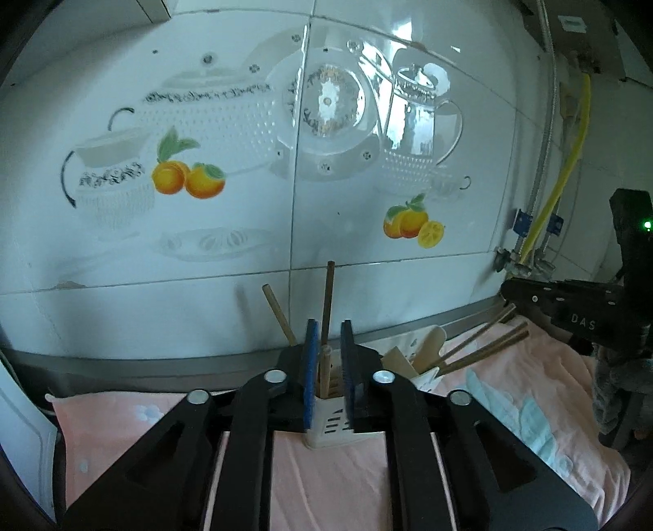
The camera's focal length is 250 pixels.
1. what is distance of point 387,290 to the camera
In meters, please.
0.315 meters.
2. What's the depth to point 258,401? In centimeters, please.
6.1 centimeters.
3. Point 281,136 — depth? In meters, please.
0.188 meters.
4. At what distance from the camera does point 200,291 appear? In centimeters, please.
22.6 centimeters.
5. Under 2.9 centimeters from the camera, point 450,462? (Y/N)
N.
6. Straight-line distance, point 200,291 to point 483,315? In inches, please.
18.7 inches.
